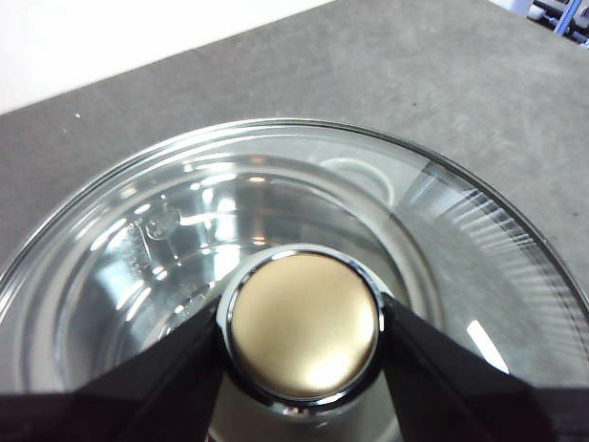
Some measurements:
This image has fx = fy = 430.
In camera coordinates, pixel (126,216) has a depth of 192 millimeters.
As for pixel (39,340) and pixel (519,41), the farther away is pixel (519,41).
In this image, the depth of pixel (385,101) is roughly 606 millimeters.
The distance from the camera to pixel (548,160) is 548 millimeters.
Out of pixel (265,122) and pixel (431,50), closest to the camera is pixel (265,122).
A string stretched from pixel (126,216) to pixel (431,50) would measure 645 millimeters.
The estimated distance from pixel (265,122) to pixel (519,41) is 698 millimeters.
